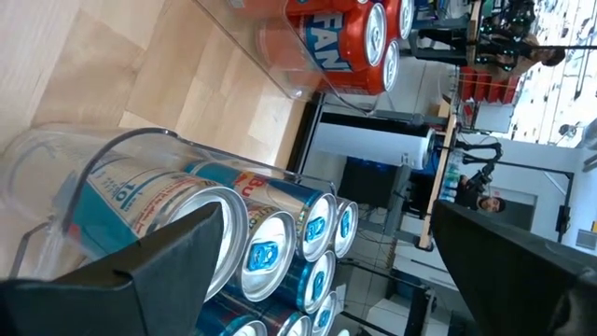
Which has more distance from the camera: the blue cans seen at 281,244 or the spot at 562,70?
The spot at 562,70

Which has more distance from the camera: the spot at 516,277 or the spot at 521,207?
The spot at 521,207

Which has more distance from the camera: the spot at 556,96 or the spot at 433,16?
The spot at 556,96

